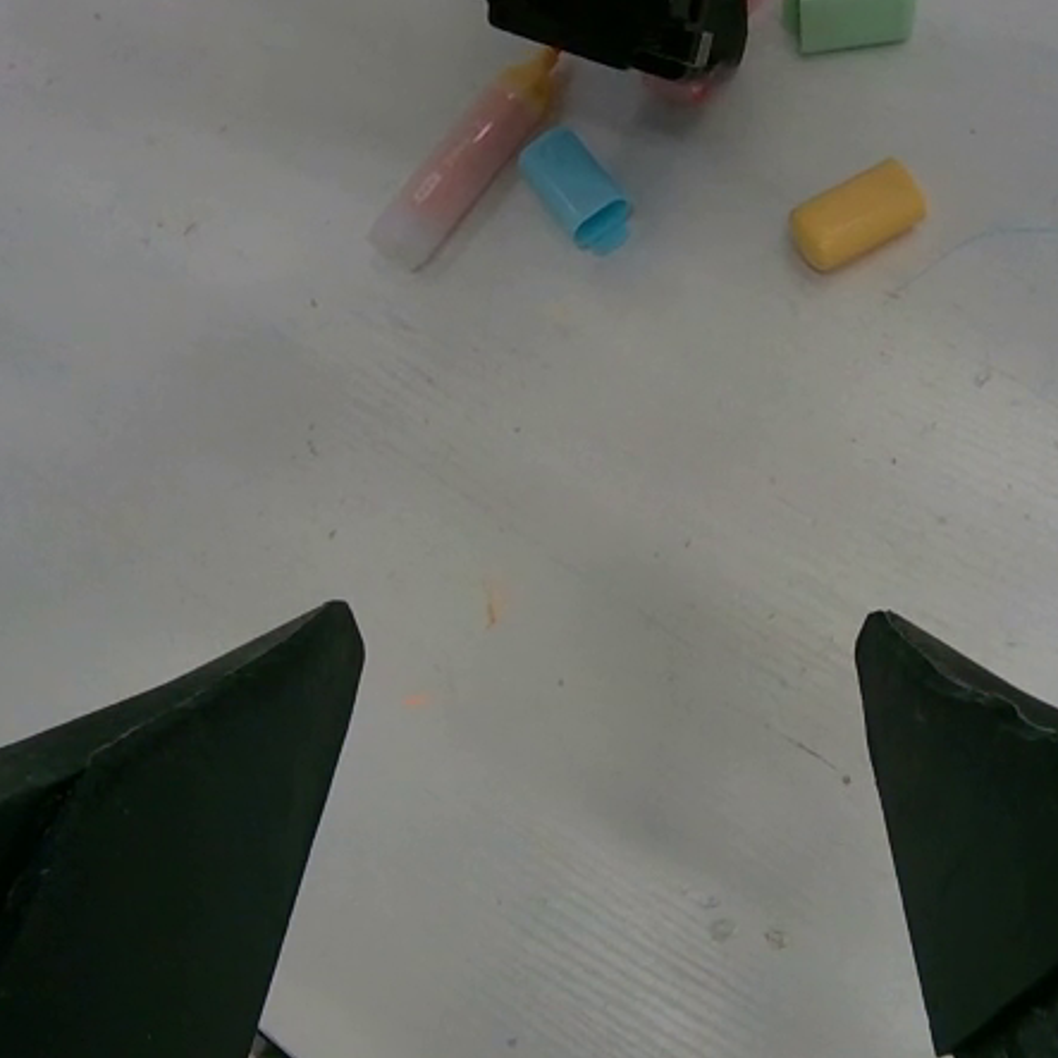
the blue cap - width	23 millimeters
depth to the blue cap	320 millimeters
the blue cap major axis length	47 millimeters
